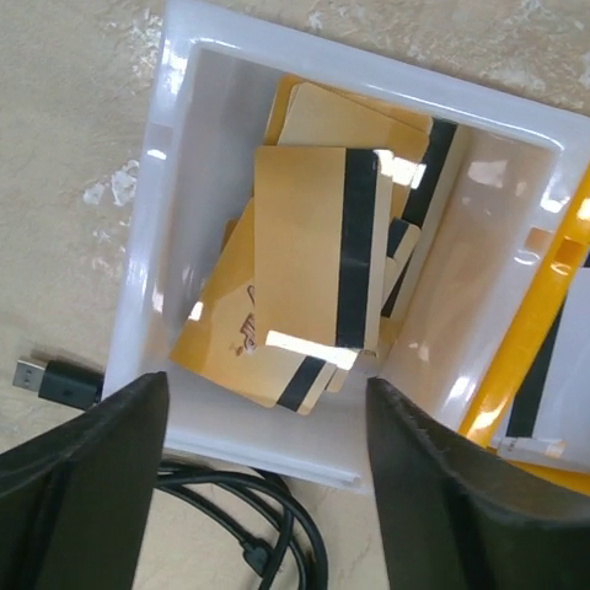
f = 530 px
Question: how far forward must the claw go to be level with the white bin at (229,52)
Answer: 5.5 cm

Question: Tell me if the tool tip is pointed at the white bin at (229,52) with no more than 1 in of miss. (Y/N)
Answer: N

